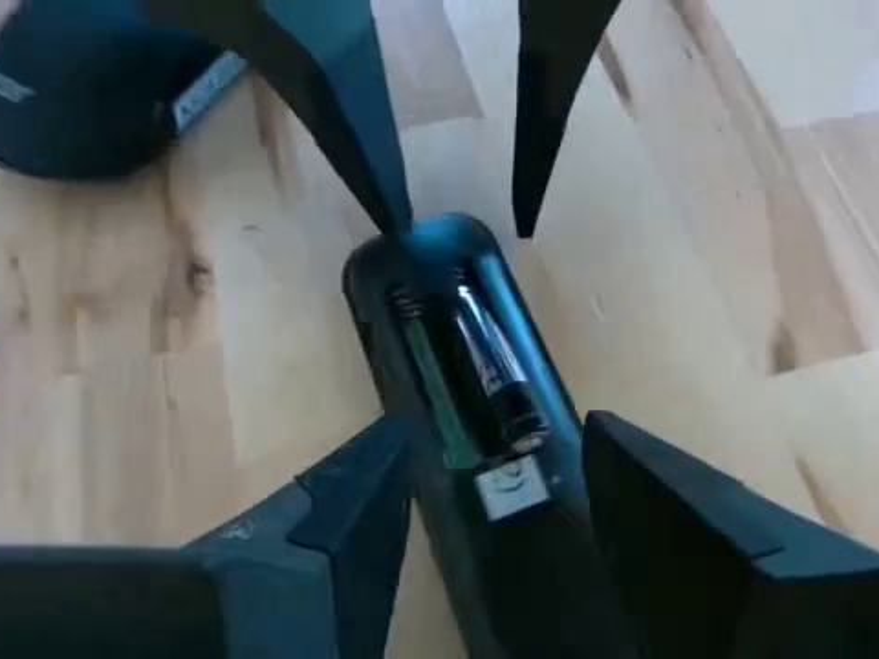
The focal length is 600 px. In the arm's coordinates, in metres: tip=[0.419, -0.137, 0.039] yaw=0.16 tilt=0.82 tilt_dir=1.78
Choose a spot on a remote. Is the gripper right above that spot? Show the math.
Remote: at (462, 396)
Spot straight below the gripper: (501, 462)
Error right in the picture ≈ -0.009 m
Error up in the picture ≈ 0.015 m
Picture right, in the arm's axes = (cos(yaw), sin(yaw)) = (cos(0.16), sin(0.16)) = (0.987, 0.159)
Picture up, in the arm's axes = (-sin(yaw), cos(yaw)) = (-0.159, 0.987)
Move = error right * picture right + error up * picture up = -0.009 * (0.987, 0.159) + 0.015 * (-0.159, 0.987) = (-0.011, 0.013) m
Goal = tip + move = (0.419, -0.137) + (-0.011, 0.013) = (0.408, -0.124) m
Length of the move = sqrt((-0.011)^2 + 0.013^2) = 0.017 m
Lined up (within 0.02 m)? 0.017 < 0.02, so yes
